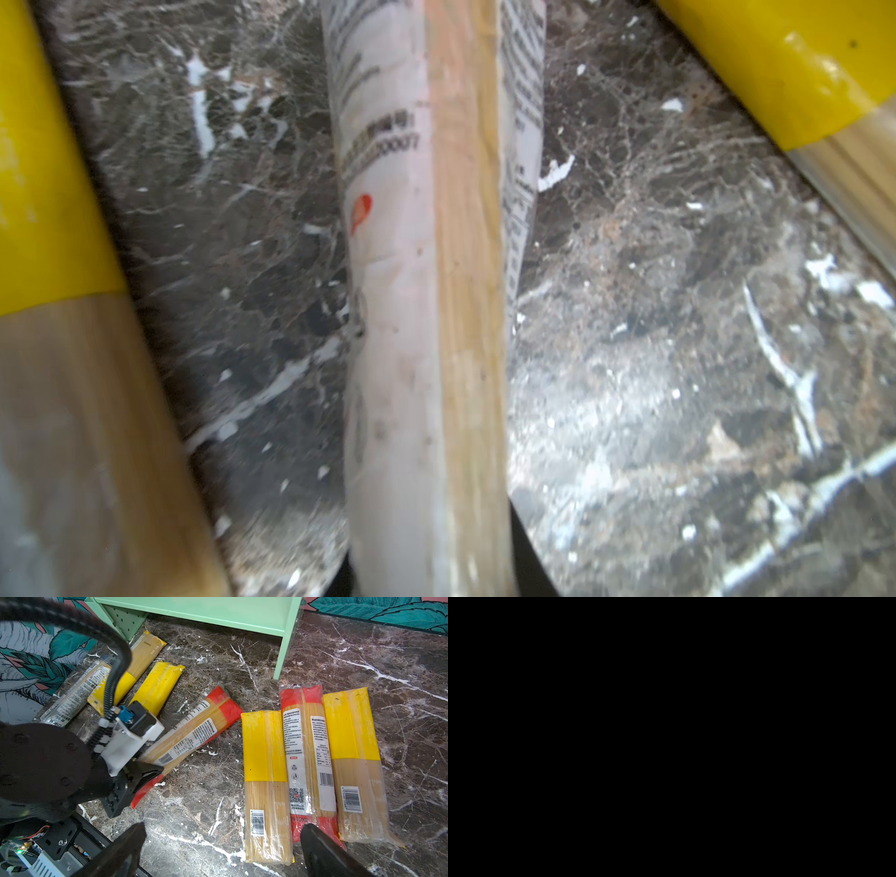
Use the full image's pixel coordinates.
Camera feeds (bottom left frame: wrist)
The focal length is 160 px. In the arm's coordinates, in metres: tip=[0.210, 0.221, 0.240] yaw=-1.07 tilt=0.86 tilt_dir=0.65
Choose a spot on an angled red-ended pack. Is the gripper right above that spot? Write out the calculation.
Angled red-ended pack: pixel (194, 732)
Where the gripper would land: (240, 815)
Gap right in the picture ≈ -0.083 m
Gap up in the picture ≈ 0.146 m
Picture right, in the arm's axes = (cos(yaw), sin(yaw)) = (cos(-1.07), sin(-1.07)) = (0.480, -0.877)
Picture up, in the arm's axes = (-sin(yaw), cos(yaw)) = (0.877, 0.480)
Move = gap right × picture right + gap up × picture up = -0.083 × (0.480, -0.877) + 0.146 × (0.877, 0.480) = (0.088, 0.143) m
Goal = tip + move = (0.210, 0.221) + (0.088, 0.143) = (0.298, 0.364) m
Length of the move = √(0.088² + 0.143²) = 0.168 m
Lined up (within 0.02 m)? 0.168 ≥ 0.02, so no
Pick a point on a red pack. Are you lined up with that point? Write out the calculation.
Red pack: pixel (305, 754)
Where the gripper would land: (240, 815)
Gap right in the picture ≈ 0.126 m
Gap up in the picture ≈ 0.099 m
Picture right, in the arm's axes = (cos(yaw), sin(yaw)) = (cos(-1.07), sin(-1.07)) = (0.480, -0.877)
Picture up, in the arm's axes = (-sin(yaw), cos(yaw)) = (0.877, 0.480)
Move = gap right × picture right + gap up × picture up = 0.126 × (0.480, -0.877) + 0.099 × (0.877, 0.480) = (0.147, -0.063) m
Goal = tip + move = (0.210, 0.221) + (0.147, -0.063) = (0.357, 0.158) m
Length of the move = √(0.147² + (-0.063)²) = 0.160 m
Lined up (within 0.02 m)? 0.160 ≥ 0.02, so no
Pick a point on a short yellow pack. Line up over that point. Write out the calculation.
Short yellow pack: pixel (157, 684)
Where the gripper would land: (240, 815)
Gap right in the picture ≈ -0.198 m
Gap up in the picture ≈ 0.295 m
Picture right, in the arm's axes = (cos(yaw), sin(yaw)) = (cos(-1.07), sin(-1.07)) = (0.480, -0.877)
Picture up, in the arm's axes = (-sin(yaw), cos(yaw)) = (0.877, 0.480)
Move = gap right × picture right + gap up × picture up = -0.198 × (0.480, -0.877) + 0.295 × (0.877, 0.480) = (0.164, 0.315) m
Goal = tip + move = (0.210, 0.221) + (0.164, 0.315) = (0.374, 0.536) m
Length of the move = √(0.164² + 0.315²) = 0.355 m
Lined up before moving (within 0.02 m)? 0.355 ≥ 0.02, so no
